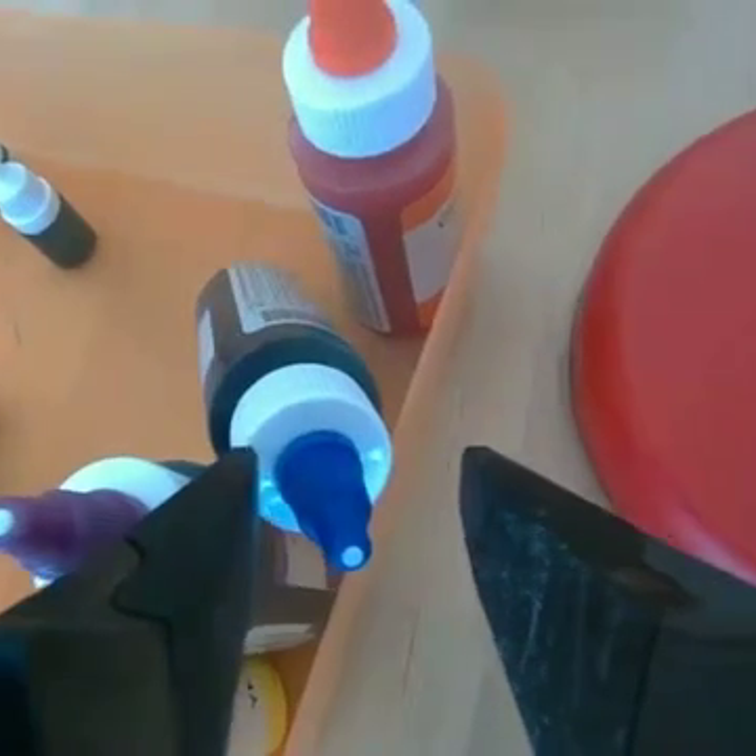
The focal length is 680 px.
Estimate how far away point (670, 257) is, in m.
0.167
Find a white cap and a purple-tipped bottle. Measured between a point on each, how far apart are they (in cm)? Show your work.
White cap: pixel (362, 114), depth ≈ 12.2 cm
Purple-tipped bottle: pixel (49, 528), depth ≈ 7.9 cm
Difference in the image plane ≈ 7.6 cm
Depth difference = 12.2 − 7.9 = 4.3 cm
Total distance = √(difference in the image plane² + depth difference²) = √(7.6² + 4.3²) = 8.7 cm
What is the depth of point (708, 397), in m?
0.153
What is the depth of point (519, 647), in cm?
8.6
